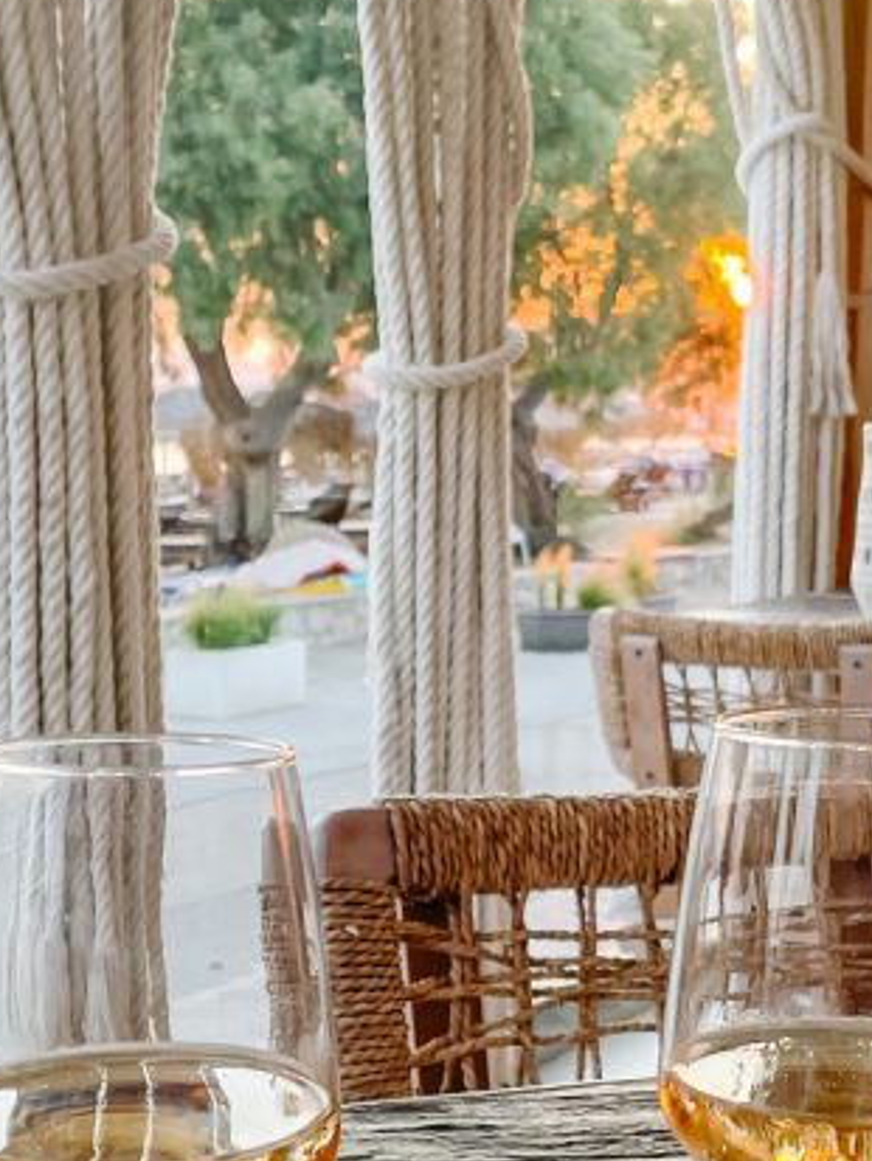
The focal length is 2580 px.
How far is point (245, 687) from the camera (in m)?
3.234
